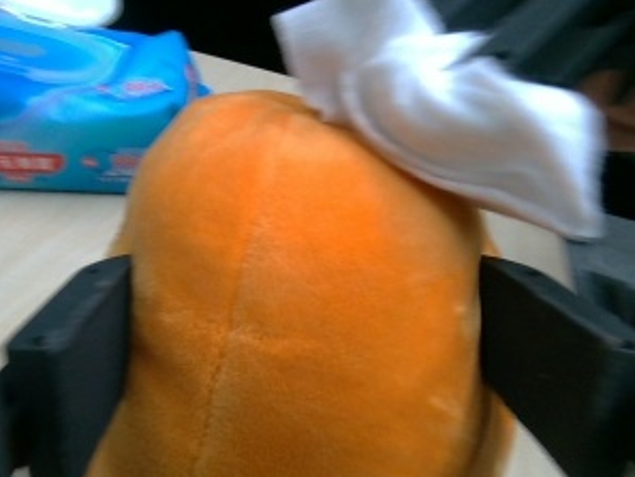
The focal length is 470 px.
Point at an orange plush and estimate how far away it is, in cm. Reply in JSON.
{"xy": [308, 401], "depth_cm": 7.6}
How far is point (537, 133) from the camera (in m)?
0.066
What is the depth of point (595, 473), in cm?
6.7
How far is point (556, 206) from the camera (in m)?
0.069
